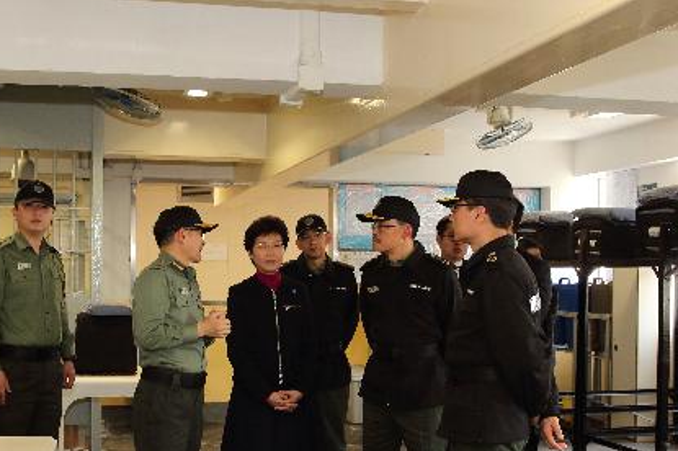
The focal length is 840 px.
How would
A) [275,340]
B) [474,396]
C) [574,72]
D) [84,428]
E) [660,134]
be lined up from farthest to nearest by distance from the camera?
[660,134] > [84,428] > [574,72] > [275,340] > [474,396]

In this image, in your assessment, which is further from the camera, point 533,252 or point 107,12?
point 533,252

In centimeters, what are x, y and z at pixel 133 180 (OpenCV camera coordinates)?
(-221, -48, 885)

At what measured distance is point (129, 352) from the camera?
17.1 feet

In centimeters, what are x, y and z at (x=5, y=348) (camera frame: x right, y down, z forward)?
(-155, 57, 375)

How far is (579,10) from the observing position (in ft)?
8.58

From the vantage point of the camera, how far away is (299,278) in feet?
14.3

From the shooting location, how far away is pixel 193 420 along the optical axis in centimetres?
334

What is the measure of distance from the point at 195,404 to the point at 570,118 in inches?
209

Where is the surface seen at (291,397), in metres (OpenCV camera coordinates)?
(-0.21, 0.75, 3.60)

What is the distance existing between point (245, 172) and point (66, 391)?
15.5ft

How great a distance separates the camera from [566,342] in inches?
324

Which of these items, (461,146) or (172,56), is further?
(461,146)

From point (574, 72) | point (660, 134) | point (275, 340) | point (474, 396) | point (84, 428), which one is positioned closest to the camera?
point (474, 396)

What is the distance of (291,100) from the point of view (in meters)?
4.22

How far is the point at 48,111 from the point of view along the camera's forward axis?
6.20m

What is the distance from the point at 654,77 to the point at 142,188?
5.90 metres

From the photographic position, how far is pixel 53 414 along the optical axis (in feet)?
12.6

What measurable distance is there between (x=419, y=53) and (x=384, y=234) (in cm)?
81

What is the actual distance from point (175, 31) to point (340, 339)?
5.68 feet

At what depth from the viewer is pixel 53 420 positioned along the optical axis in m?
3.85

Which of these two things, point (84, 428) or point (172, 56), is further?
point (84, 428)

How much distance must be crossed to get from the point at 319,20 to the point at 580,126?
4.71 metres
